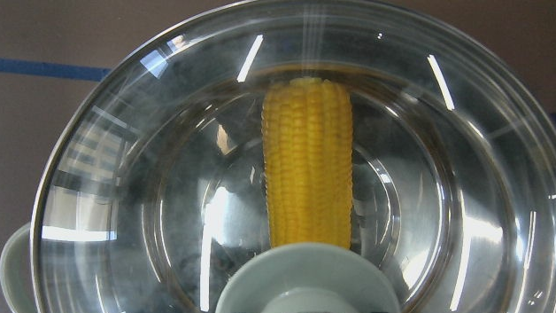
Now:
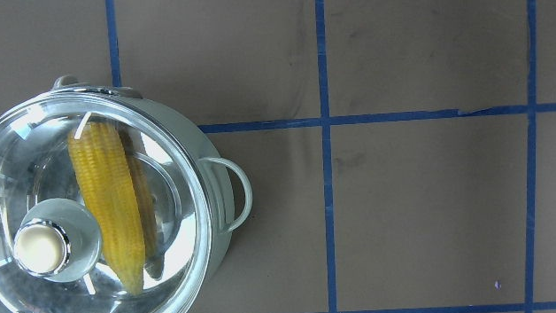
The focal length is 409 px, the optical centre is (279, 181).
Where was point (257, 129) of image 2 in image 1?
hidden
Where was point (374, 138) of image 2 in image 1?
out of view
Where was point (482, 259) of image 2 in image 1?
out of view
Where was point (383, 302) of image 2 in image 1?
out of view
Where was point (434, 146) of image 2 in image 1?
out of view
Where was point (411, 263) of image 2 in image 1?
out of view
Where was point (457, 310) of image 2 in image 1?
out of view
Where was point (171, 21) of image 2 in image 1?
out of view
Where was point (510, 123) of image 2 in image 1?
out of view
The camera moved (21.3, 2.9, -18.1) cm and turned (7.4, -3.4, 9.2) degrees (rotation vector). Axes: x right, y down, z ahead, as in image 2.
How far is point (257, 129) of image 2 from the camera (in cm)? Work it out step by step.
Same point in image 1: hidden, so can't triangulate
Depth ≈ 48.2 cm
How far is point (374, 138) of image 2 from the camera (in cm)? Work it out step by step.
Same point in image 1: out of view, so can't triangulate
Depth ≈ 47.9 cm
